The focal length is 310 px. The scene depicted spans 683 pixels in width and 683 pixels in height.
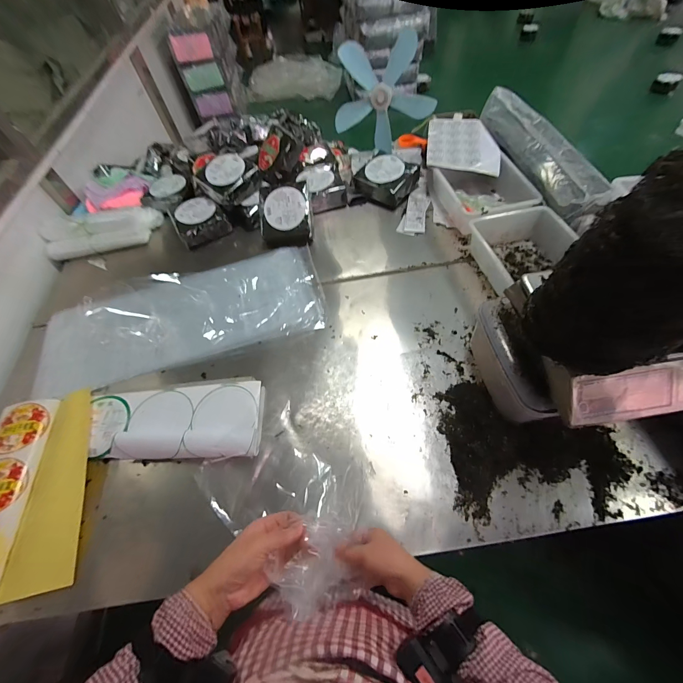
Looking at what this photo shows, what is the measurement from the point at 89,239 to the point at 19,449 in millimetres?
787

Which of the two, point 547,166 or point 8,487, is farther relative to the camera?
point 547,166

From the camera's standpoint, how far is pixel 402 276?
1.01 meters

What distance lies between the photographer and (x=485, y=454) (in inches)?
27.77

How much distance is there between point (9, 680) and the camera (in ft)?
2.77

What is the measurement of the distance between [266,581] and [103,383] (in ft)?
2.64

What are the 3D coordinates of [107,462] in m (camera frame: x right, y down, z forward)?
(-0.584, 0.303, 0.774)

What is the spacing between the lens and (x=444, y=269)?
1025 mm

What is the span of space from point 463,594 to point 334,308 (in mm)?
741

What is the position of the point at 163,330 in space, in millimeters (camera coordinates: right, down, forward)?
(-555, -35, 965)

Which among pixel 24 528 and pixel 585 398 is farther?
pixel 24 528

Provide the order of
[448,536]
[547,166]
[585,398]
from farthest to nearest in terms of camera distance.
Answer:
[547,166], [448,536], [585,398]

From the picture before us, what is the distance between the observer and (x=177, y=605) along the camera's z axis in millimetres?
341

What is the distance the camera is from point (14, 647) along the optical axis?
0.84 metres

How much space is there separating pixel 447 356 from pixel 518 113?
42.39 inches

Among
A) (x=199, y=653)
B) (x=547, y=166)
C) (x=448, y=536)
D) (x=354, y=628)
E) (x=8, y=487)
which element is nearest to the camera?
(x=199, y=653)

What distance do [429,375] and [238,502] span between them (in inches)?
22.06

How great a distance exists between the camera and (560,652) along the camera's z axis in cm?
110.2

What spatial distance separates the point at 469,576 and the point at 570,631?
13.60 inches

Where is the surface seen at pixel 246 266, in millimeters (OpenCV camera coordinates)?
(-339, -268, 1104)

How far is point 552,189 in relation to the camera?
100.2 cm

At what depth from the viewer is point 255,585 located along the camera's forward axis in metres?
0.39

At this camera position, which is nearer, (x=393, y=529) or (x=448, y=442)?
(x=393, y=529)
